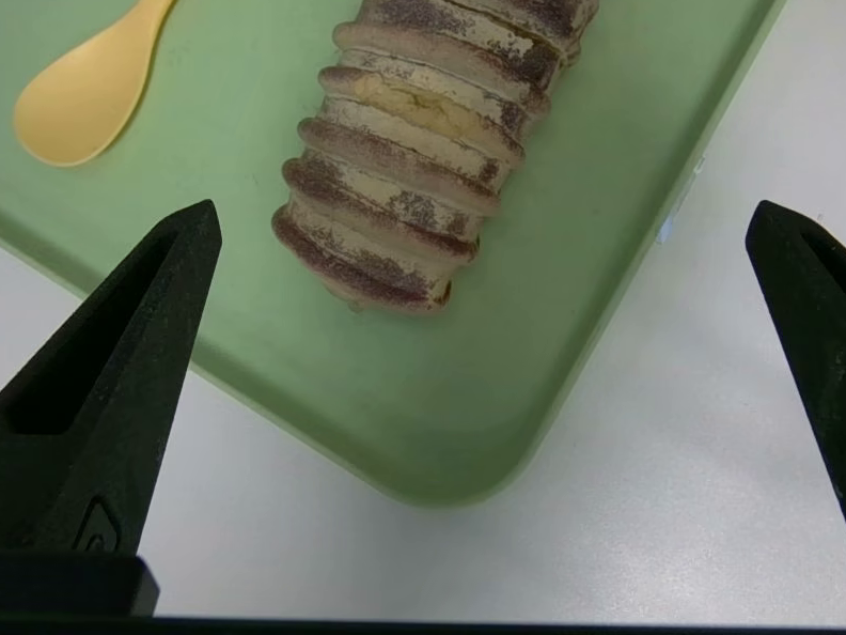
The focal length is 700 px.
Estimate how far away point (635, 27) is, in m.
0.222
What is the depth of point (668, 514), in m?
0.213
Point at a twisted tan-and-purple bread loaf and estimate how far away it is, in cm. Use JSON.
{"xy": [460, 37], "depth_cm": 19.1}
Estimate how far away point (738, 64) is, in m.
0.216
